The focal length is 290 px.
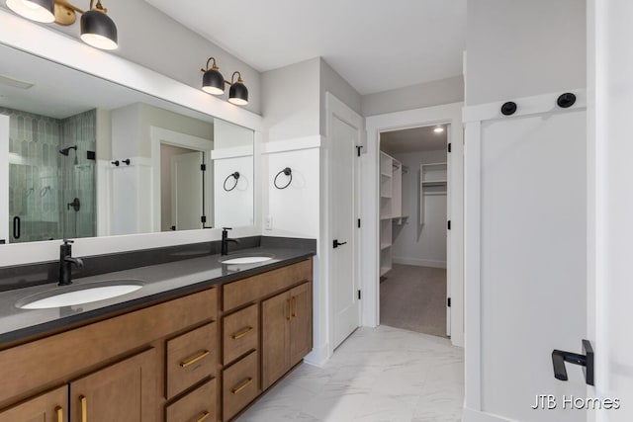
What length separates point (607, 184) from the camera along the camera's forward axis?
49cm

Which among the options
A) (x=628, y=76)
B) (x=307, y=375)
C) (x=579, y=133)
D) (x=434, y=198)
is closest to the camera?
(x=628, y=76)

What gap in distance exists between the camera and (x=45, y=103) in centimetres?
139

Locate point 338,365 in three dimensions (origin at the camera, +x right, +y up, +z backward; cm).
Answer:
(18, -125, -232)

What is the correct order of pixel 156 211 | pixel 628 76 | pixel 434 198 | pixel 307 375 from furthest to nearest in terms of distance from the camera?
1. pixel 434 198
2. pixel 307 375
3. pixel 156 211
4. pixel 628 76

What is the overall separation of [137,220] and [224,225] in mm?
663

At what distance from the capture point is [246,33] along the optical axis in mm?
2014

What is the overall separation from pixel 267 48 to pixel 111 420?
7.73 ft

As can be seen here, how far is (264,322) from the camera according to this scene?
1778 millimetres

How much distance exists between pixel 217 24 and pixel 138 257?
5.17ft

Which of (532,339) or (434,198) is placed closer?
(532,339)

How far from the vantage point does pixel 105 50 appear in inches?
59.4

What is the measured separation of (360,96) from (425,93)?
0.66 meters

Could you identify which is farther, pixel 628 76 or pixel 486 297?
pixel 486 297

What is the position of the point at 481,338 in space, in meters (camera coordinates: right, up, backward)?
(0.90, -0.70, -1.56)

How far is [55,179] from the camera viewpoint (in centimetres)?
141

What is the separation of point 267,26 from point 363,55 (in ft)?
2.68

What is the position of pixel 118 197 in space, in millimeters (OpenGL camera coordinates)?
(-1129, 79, -1632)

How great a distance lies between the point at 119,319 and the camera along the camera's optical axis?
41.4 inches

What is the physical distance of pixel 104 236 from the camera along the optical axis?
154 centimetres

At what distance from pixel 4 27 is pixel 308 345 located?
7.98 feet

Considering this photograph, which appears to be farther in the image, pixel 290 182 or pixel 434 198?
pixel 434 198

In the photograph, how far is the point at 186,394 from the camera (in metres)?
1.30
